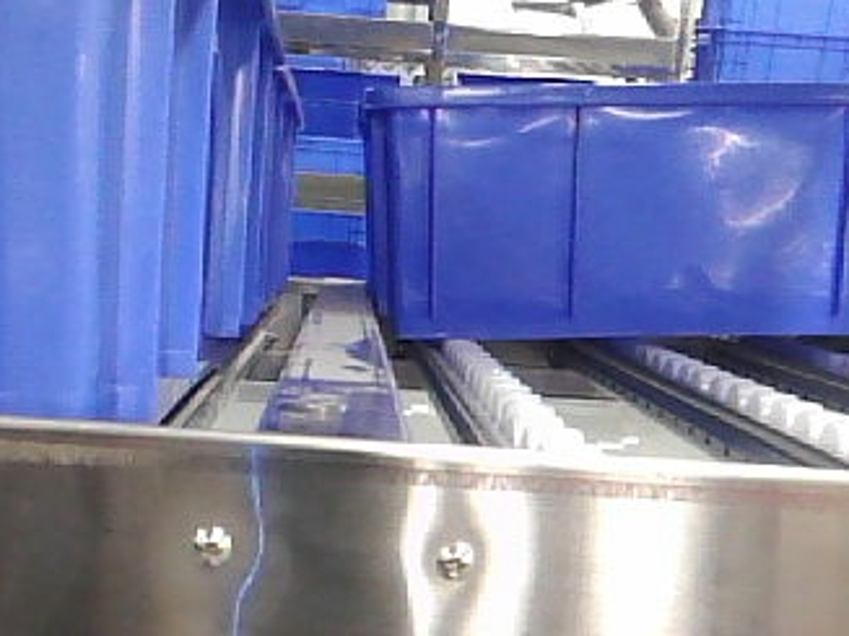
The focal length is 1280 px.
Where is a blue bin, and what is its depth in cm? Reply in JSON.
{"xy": [691, 208], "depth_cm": 88.7}
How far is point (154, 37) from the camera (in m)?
0.323
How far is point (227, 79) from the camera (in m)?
0.508
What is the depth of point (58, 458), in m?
0.297
